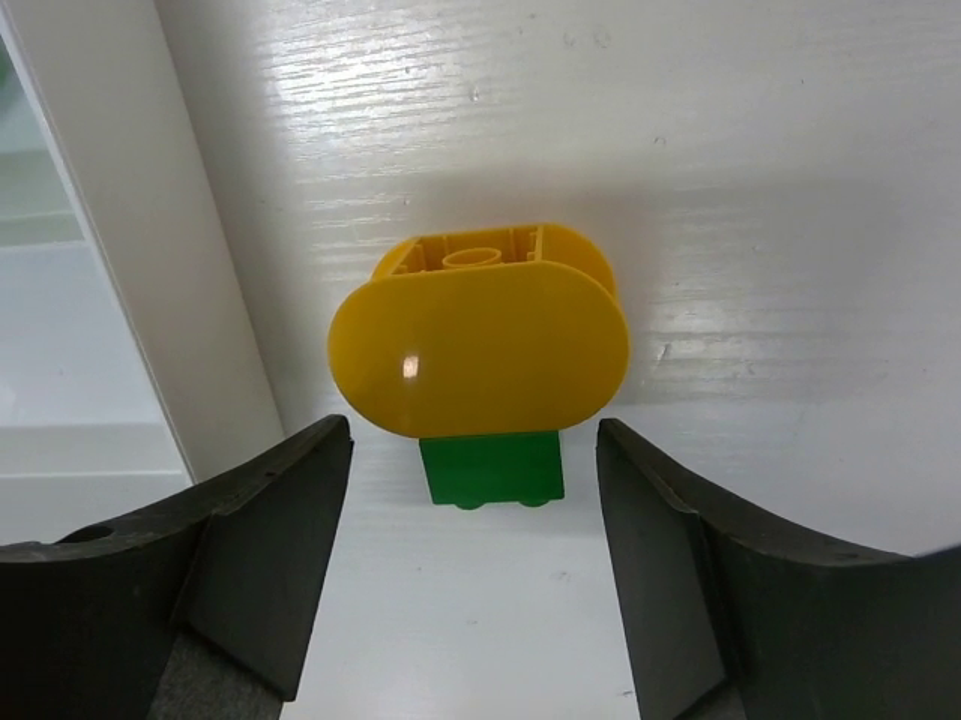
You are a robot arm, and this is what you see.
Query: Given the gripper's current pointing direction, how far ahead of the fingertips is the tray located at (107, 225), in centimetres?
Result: approx. 0.7 centimetres
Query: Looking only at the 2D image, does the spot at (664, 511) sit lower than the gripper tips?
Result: yes
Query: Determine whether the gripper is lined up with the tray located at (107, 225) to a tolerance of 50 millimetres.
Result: no
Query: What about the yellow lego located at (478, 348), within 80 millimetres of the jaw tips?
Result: yes
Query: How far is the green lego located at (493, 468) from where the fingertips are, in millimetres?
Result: approx. 20 millimetres
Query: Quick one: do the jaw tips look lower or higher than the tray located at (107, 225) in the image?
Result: lower
